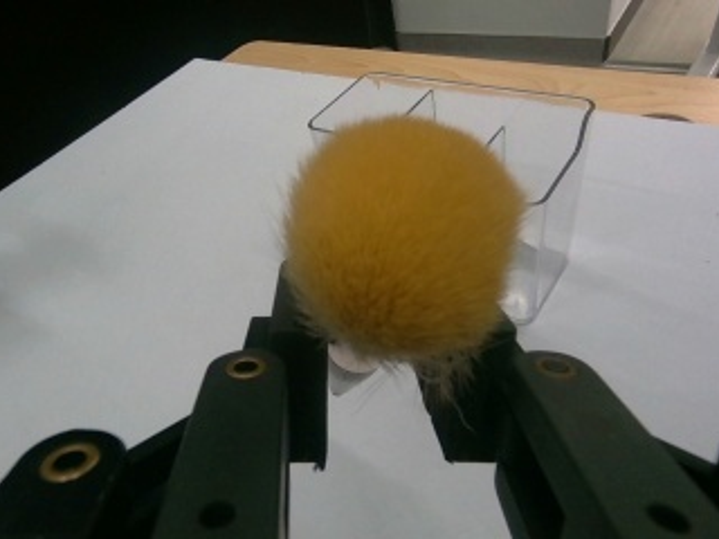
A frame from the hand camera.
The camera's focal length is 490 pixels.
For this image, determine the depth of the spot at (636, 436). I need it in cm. Somewhere near 6.1 centimetres.
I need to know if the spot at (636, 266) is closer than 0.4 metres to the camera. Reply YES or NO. YES.
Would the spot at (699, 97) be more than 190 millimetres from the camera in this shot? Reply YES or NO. YES.
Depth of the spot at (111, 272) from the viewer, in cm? 37.1 centimetres.
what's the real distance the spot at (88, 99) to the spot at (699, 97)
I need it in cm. Around 101.0 centimetres.
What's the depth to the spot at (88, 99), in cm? It's roughly 95.4 centimetres from the lens.
